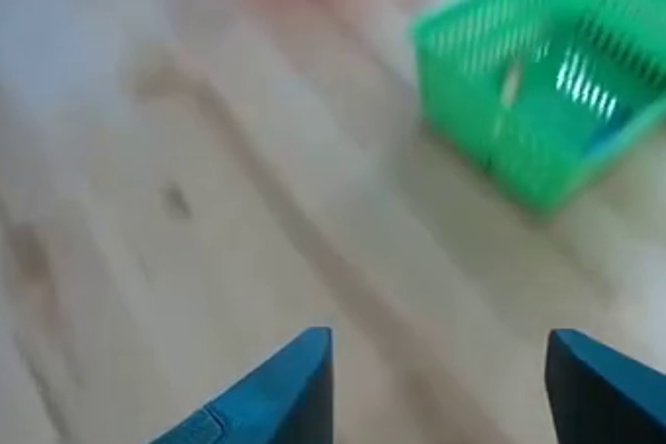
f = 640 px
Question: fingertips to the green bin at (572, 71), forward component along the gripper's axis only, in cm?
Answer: 29.6 centimetres.

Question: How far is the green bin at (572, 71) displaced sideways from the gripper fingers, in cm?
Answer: Right: 9.3 centimetres.

